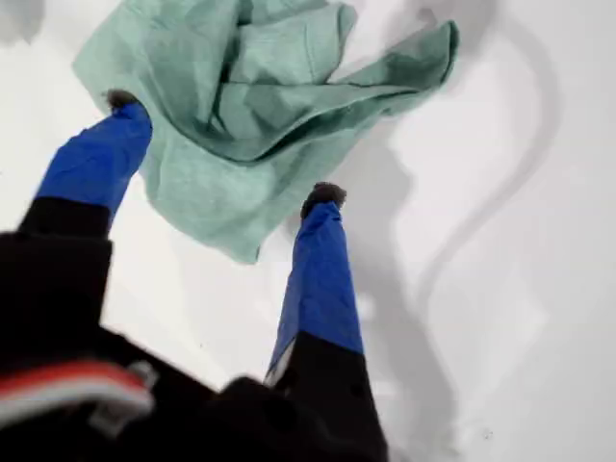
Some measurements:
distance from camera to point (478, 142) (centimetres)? 25 centimetres
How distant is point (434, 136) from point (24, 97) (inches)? 12 inches
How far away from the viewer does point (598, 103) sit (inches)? 9 inches
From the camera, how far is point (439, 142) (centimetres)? 25 centimetres
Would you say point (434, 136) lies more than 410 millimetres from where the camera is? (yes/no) No
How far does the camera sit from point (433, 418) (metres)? 0.29 metres
